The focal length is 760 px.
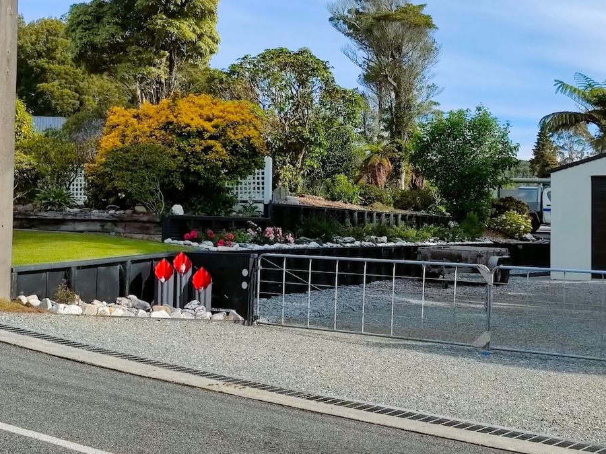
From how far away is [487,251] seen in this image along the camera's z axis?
2095 cm

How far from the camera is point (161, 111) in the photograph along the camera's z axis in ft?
64.2

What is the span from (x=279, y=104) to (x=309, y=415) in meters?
18.4

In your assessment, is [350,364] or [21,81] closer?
[350,364]

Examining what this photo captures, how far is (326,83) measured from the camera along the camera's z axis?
23.6 meters

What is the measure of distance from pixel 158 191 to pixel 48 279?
7497 millimetres

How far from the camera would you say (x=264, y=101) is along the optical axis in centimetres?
2391

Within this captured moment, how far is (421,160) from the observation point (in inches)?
1165

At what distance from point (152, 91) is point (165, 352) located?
18930 millimetres

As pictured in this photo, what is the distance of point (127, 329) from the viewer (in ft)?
31.8

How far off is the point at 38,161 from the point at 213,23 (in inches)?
352

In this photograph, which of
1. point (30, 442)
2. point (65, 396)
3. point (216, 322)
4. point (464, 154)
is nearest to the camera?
point (30, 442)

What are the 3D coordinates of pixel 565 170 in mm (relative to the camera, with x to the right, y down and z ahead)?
(7696, -1660, 21946)

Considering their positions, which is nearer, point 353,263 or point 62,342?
point 62,342

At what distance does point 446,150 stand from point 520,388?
2250cm

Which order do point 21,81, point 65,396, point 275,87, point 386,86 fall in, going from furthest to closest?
point 21,81
point 386,86
point 275,87
point 65,396

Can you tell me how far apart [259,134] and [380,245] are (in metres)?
4.40

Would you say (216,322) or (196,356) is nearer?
(196,356)

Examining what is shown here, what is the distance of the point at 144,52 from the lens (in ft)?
84.6

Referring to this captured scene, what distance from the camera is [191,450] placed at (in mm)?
4927

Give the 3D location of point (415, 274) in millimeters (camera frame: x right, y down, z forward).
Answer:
(2302, 967, 15507)

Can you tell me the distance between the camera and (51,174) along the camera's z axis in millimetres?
20433

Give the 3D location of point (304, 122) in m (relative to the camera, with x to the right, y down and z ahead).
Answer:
(0.04, -3.27, 23.73)
